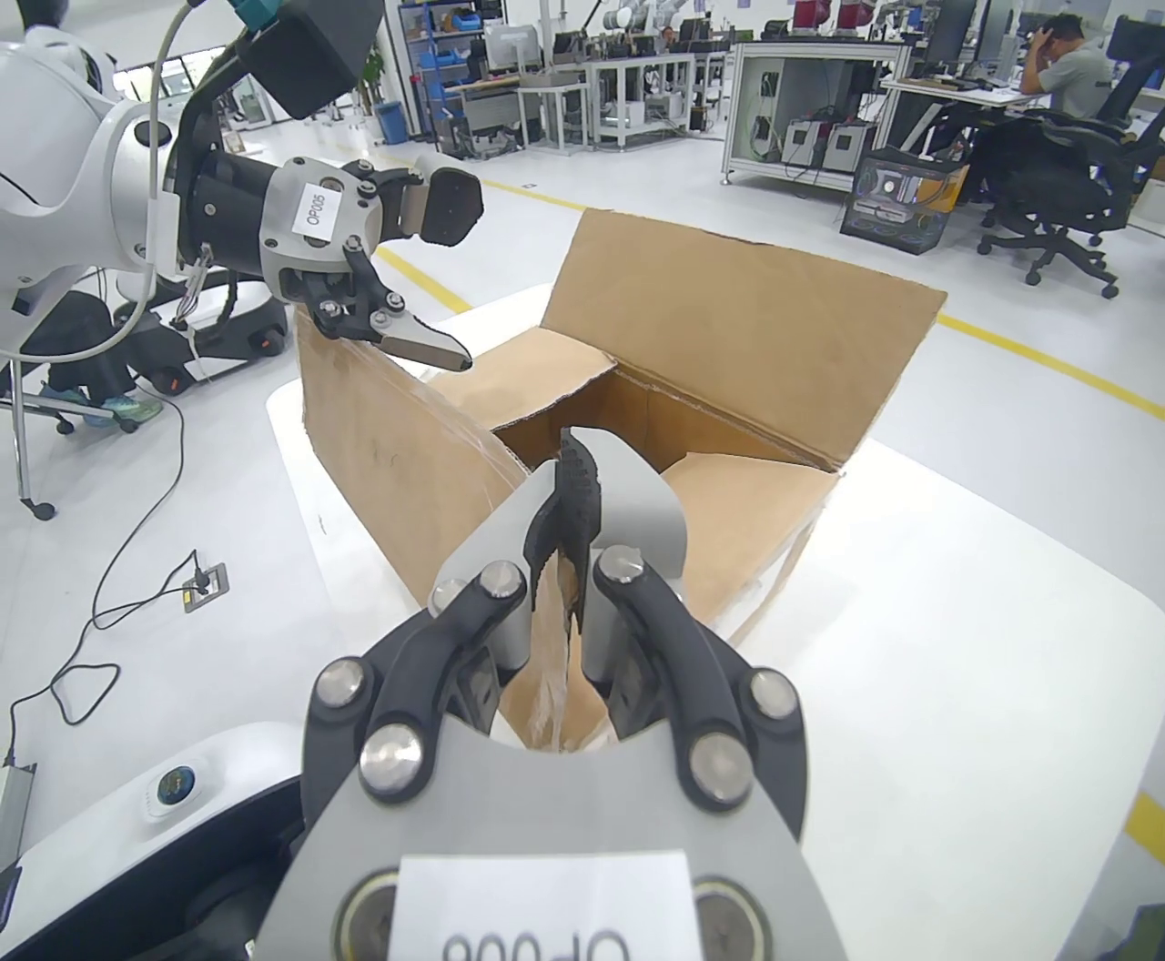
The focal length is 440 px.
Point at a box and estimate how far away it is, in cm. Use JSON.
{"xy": [899, 201], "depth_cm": 215.9}
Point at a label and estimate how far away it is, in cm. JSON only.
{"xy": [601, 905], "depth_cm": 4.6}
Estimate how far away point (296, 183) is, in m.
0.22
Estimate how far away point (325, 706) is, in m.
0.07
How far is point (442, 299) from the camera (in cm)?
226.9
